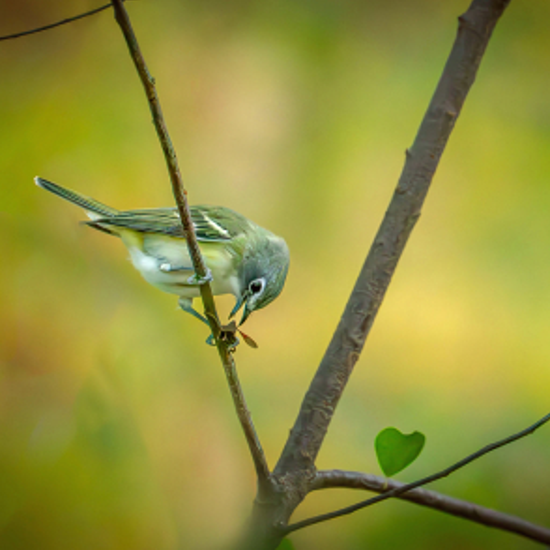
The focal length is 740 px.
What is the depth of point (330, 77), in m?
0.45
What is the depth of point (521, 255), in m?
0.43
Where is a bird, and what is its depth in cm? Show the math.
Position in the image: (171, 257)
Edge pixels: (34, 180), (283, 281)
Size in pixels = sqrt((283 - 34)^2 + (281 - 180)^2) = 269 px
Actual size ≈ 11.8 cm
Distance = focal length * actual size / size in pixels = 740 * 11.8 / 269 = 32.5 cm
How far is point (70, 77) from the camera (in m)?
0.39
